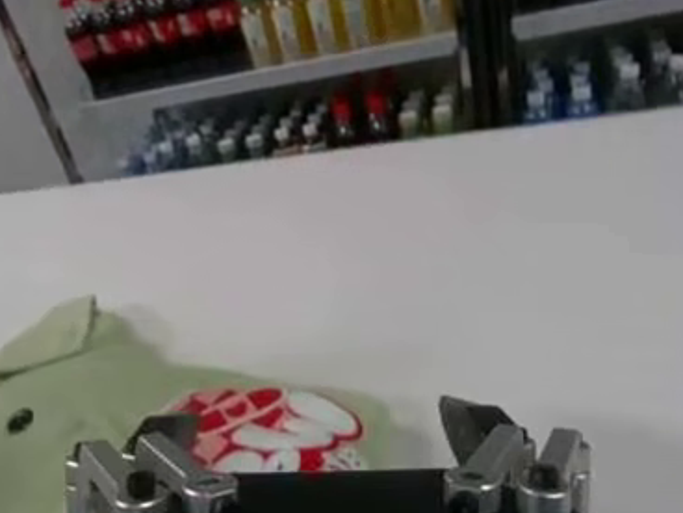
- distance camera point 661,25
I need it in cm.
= 129.5
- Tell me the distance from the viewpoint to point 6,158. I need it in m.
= 2.387
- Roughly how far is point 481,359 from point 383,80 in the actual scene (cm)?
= 120.1
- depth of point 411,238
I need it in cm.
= 43.8
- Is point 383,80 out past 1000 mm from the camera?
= yes
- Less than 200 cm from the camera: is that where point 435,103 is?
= yes
